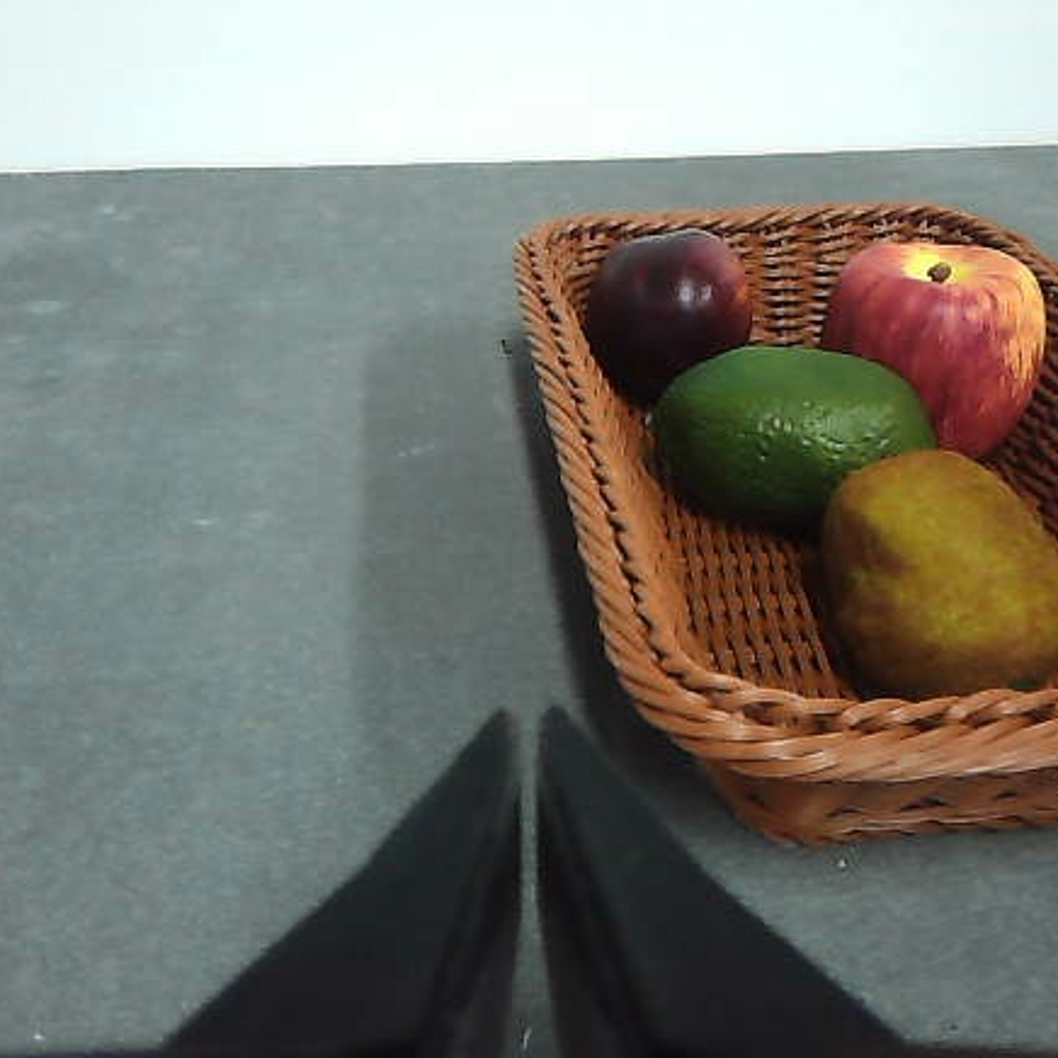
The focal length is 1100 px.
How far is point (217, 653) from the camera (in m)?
0.311
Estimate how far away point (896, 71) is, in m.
0.719
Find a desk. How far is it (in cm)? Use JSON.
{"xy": [100, 571], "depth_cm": 34.2}
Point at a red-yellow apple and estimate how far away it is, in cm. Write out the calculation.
Pixel: (940, 333)
Edge pixels: (860, 250), (1031, 397)
Apparent size = sqrt((1031 - 860)^2 + (397 - 250)^2) = 225 px
Physical size: about 7.2 cm
Distance = focal length * physical size / apparent size = 1100 * 7.2 / 225 = 35.2 cm
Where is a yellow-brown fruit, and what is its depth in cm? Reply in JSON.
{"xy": [945, 571], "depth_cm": 26.1}
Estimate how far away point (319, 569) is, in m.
0.345
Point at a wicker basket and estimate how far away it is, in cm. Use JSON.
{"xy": [704, 695], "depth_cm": 21.5}
